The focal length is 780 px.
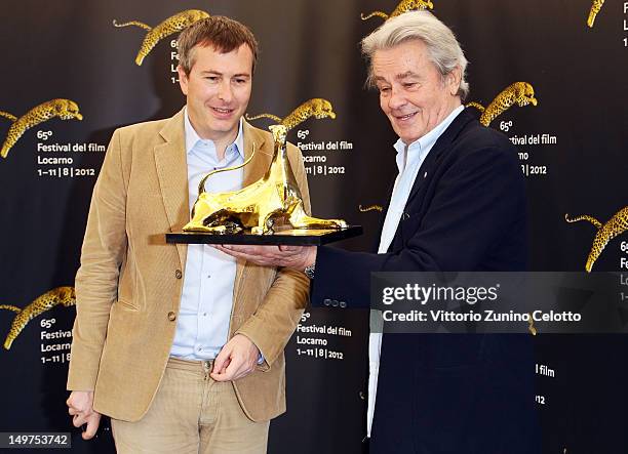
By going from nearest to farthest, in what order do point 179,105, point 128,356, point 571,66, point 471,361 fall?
point 471,361 → point 128,356 → point 571,66 → point 179,105

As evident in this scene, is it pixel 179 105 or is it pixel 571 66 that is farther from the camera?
pixel 179 105

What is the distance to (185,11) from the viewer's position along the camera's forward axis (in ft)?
11.2

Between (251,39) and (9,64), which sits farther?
(9,64)

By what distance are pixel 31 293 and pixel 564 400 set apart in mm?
2270

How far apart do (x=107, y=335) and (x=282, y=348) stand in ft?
1.56

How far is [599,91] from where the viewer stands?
2822 millimetres

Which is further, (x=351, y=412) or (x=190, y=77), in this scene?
(x=351, y=412)

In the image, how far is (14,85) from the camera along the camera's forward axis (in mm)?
3363

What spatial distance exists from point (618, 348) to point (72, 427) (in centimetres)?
230

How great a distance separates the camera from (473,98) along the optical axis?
10.3 ft

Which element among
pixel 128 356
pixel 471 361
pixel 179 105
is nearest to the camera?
pixel 471 361

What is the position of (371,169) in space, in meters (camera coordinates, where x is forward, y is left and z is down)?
(3.36, -0.25, -0.25)

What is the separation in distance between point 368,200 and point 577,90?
97 centimetres

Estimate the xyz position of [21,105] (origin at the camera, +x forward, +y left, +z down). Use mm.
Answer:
(3371, 1270, -529)

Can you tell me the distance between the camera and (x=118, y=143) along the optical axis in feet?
6.93

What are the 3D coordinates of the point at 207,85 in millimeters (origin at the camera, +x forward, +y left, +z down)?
(2023, 276, -369)

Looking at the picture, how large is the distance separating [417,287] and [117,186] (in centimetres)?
88

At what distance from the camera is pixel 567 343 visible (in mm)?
2922

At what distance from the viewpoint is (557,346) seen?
2.95 m

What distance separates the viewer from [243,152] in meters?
2.14

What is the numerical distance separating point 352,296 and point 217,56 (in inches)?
29.6

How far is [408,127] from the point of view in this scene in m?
1.90
